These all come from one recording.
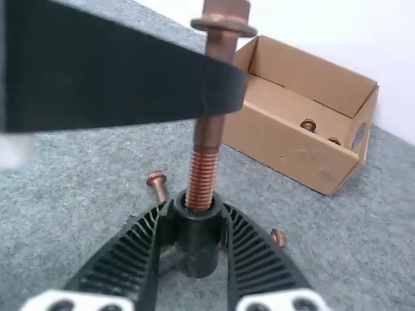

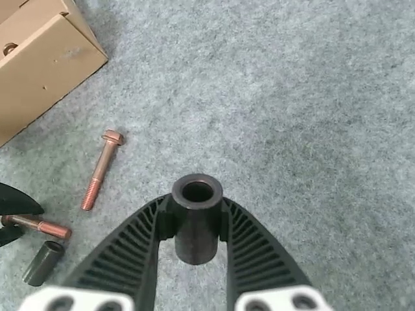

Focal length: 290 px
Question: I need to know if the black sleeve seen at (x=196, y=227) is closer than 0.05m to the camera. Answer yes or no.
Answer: No.

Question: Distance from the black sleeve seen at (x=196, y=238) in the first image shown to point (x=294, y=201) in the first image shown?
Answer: About 0.230m apart.

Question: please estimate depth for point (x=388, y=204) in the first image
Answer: It's roughly 0.349m from the lens.

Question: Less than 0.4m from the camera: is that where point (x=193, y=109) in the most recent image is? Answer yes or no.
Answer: Yes.

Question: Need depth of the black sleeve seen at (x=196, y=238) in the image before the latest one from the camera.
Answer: 0.115m, roughly.

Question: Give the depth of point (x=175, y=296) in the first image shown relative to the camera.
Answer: It's about 0.235m away.

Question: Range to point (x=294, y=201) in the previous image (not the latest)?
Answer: Estimated at 0.323m.

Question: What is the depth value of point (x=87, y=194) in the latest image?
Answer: It's about 0.260m away.

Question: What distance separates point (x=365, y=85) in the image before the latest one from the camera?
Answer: Looks like 0.417m.

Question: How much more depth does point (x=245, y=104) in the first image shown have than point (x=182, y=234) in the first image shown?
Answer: Point (x=245, y=104) in the first image shown is farther by 0.199m.

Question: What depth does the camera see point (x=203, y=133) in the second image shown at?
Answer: About 0.254m.

